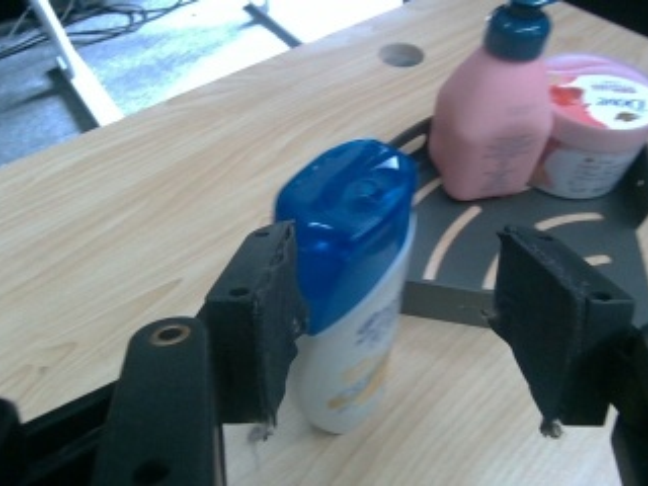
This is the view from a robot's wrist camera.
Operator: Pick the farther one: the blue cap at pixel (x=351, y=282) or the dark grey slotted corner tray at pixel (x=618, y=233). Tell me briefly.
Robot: That's the dark grey slotted corner tray.
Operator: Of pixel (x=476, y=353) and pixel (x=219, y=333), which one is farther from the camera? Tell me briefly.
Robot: The more distant is pixel (x=476, y=353).
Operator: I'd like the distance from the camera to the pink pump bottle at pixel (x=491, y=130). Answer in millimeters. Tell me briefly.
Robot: I'd say 276 millimeters.
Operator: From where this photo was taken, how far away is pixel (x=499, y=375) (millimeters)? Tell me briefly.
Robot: Its depth is about 255 millimeters.
